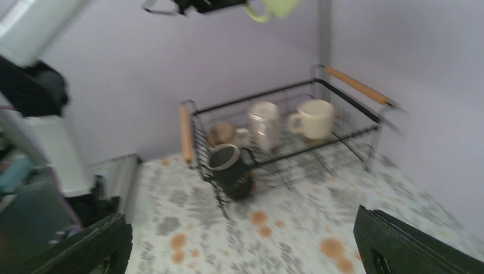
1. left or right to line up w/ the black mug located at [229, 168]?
left
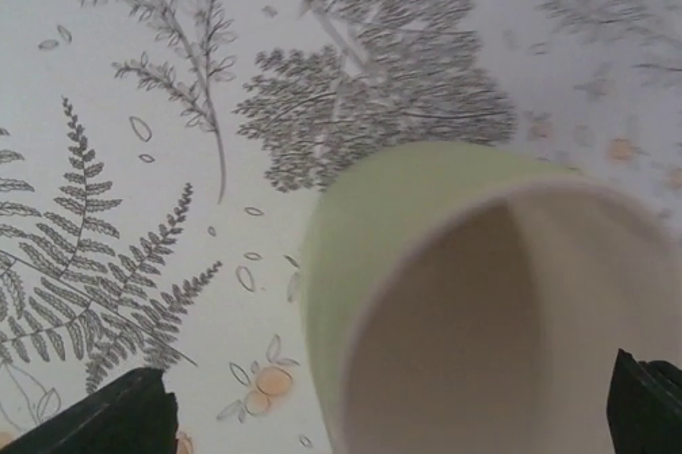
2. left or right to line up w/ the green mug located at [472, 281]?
right
